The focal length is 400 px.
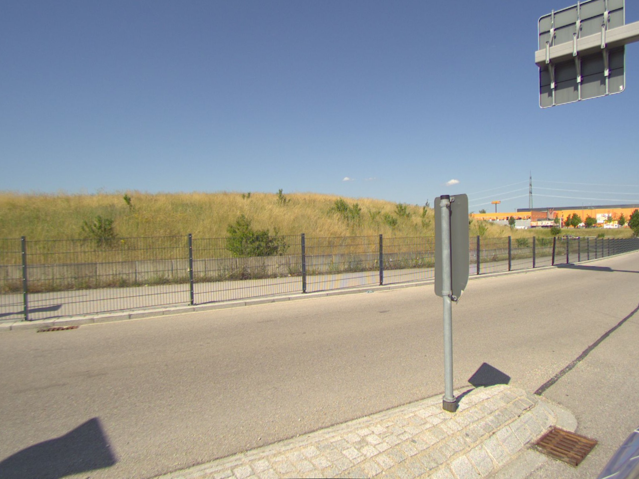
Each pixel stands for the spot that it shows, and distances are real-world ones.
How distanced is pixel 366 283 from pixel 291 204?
17484 mm

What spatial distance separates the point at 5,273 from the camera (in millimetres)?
10313

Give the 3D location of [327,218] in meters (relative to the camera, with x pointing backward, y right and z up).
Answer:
(-24.54, 0.48, 1.23)

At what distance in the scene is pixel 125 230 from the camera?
1685 centimetres

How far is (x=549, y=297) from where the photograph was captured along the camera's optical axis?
9.08m

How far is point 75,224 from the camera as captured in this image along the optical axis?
16742 mm

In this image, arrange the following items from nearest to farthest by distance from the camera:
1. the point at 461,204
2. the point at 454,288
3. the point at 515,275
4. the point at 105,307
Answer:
1. the point at 461,204
2. the point at 105,307
3. the point at 454,288
4. the point at 515,275

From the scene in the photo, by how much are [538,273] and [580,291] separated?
4.66 m

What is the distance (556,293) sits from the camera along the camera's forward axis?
9938 mm

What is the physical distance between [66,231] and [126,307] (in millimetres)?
10159

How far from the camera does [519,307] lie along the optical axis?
7.96 metres

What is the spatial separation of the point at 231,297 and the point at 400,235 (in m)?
20.0

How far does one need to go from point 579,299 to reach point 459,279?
377 centimetres

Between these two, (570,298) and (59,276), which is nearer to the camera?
(570,298)

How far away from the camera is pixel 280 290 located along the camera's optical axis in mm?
10018

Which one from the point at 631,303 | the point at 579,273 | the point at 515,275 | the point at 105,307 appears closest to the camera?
the point at 105,307

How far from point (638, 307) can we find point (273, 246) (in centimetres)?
1155

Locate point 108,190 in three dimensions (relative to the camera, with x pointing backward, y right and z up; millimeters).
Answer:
(-21039, -11094, 2487)

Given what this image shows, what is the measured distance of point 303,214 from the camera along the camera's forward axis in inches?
938

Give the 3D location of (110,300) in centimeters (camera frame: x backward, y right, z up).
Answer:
(-878, -455, -129)

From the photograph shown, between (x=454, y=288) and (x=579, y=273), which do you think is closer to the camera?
(x=454, y=288)

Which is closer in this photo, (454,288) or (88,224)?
(454,288)

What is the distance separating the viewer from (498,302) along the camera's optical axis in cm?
849
